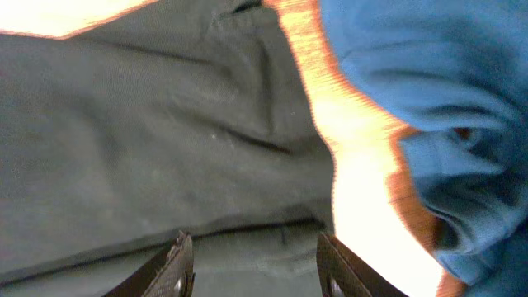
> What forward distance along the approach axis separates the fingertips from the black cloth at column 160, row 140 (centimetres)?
8 centimetres ahead.
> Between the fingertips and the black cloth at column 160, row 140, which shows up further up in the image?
The black cloth at column 160, row 140 is further up in the image.
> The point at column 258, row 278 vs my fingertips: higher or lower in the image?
In the image, the point at column 258, row 278 appears lower than the fingertips.
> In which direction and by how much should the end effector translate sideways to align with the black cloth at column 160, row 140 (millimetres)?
Best guess: 65 millimetres to the left.
